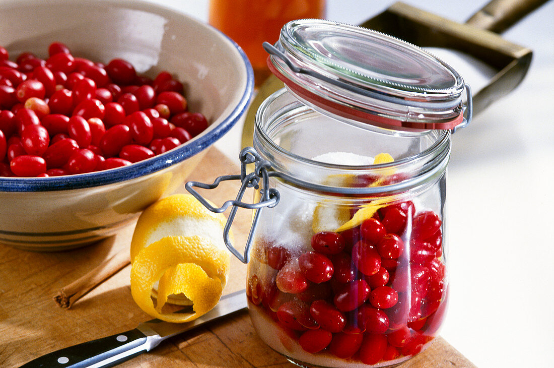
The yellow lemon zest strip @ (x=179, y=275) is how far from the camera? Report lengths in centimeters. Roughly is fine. Around 47 cm.
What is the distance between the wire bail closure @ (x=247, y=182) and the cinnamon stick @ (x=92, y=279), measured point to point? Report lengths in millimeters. The distance is about 145 mm.
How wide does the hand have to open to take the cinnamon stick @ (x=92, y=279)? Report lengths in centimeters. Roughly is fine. 1 cm wide.
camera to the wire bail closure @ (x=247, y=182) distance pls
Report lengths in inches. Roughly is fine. The depth is 17 in.
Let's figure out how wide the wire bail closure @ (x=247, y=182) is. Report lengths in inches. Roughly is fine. That'd be about 2 in.
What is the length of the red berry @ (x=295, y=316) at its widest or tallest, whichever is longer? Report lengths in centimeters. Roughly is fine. Somewhere around 2 cm.
